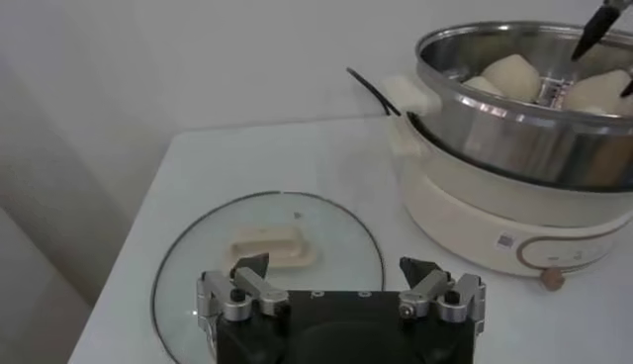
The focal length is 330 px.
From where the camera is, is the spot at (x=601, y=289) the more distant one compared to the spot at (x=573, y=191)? yes
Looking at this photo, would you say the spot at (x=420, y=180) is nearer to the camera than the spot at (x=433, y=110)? no
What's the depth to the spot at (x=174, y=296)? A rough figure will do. The estimated depth of the spot at (x=174, y=296) from the camera is 15 inches.
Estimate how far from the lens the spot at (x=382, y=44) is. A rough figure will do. Relative to the camera, the spot at (x=382, y=44) sits at a depth of 24 inches.
